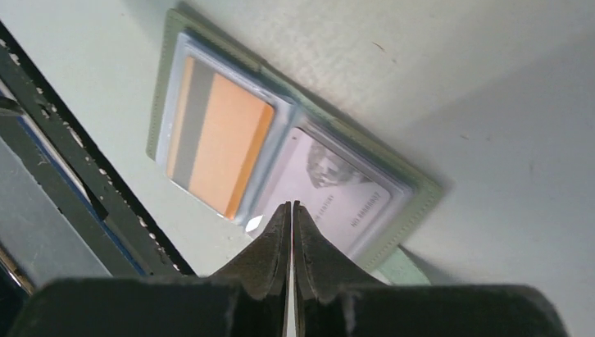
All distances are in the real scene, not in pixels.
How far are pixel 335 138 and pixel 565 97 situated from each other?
8.6 centimetres

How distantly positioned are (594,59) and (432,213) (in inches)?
3.19

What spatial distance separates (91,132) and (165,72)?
4.56 inches

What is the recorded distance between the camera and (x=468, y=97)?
13.2cm

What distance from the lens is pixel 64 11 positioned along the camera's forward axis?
0.22 meters

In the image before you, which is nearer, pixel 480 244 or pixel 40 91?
pixel 480 244

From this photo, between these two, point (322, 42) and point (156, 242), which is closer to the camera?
point (322, 42)

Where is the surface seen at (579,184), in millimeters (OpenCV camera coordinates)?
(102, 6, 127)

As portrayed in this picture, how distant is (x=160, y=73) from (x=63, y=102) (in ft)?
0.42

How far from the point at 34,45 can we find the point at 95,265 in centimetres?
23.5

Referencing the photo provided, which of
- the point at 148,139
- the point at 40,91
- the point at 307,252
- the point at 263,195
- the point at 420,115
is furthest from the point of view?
the point at 40,91

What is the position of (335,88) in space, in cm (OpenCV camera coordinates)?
(1.7, -3.5, 15.7)

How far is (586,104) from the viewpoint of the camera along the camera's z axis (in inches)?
4.56

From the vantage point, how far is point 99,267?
14.91 inches

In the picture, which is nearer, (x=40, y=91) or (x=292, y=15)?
(x=292, y=15)

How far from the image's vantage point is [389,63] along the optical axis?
14.1cm

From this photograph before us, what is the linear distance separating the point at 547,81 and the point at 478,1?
0.117ft

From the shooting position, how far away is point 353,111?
158mm

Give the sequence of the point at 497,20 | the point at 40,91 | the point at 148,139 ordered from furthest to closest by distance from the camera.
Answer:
the point at 40,91
the point at 148,139
the point at 497,20

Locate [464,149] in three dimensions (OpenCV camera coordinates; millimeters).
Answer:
(67, -8, 142)

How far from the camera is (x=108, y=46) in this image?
218mm

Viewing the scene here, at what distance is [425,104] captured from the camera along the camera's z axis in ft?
0.46

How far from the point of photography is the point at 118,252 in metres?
0.34
